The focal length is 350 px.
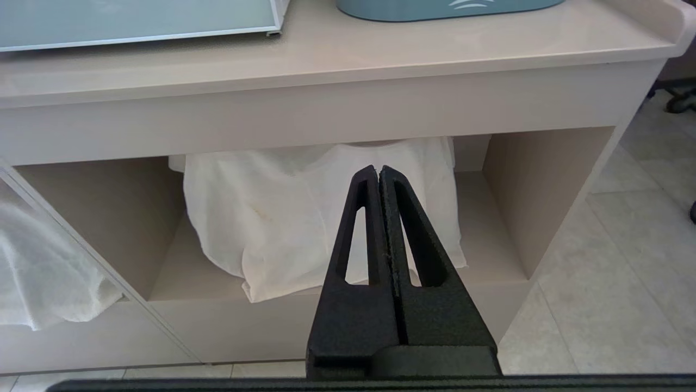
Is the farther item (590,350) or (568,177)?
(590,350)

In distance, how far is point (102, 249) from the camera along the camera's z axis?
0.644 meters

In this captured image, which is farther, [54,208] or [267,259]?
[267,259]

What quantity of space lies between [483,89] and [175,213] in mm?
791

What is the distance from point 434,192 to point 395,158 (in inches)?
4.93

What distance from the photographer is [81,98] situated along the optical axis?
1.302 ft

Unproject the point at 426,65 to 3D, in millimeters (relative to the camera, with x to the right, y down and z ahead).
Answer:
(82, -138, 377)

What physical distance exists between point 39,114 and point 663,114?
7.509 ft

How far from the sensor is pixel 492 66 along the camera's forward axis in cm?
37.9

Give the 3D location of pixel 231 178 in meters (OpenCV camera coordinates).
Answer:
(-0.213, -0.028, 0.637)

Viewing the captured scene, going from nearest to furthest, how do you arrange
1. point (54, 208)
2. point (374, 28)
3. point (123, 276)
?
point (374, 28) < point (54, 208) < point (123, 276)

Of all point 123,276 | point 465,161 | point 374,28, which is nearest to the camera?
point 374,28

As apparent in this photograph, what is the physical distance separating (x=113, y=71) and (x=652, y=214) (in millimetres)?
1699

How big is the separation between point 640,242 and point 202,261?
4.726ft

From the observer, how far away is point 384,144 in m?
0.587

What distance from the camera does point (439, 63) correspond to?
1.236 feet

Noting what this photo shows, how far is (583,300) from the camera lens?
43.97 inches

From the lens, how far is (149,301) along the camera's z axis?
76.4cm

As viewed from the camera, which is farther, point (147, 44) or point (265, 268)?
point (265, 268)

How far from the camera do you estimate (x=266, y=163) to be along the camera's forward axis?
0.619 metres

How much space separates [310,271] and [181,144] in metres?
0.386

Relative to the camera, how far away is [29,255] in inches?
28.81

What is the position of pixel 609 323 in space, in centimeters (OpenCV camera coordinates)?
(79.5, 39.5, 106.9)
